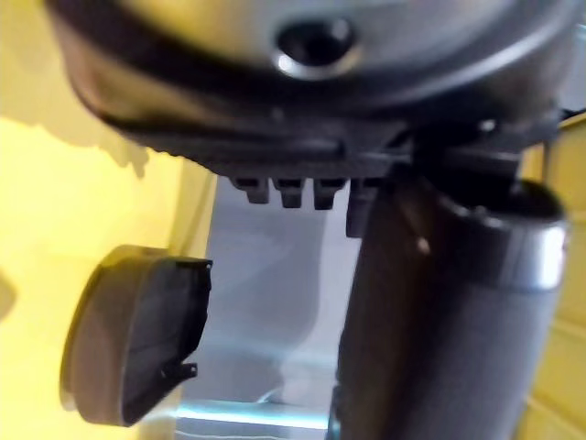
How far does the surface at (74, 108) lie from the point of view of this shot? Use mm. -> Depth: 165 millimetres.
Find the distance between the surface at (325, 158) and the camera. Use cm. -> The surface at (325, 158) sits about 5.8 centimetres away.
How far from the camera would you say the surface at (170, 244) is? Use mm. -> It's roughly 354 millimetres from the lens.
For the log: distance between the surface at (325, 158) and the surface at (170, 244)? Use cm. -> roughly 34.7 centimetres
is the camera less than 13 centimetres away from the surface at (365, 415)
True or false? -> True.
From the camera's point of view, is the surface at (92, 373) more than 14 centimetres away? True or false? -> True.
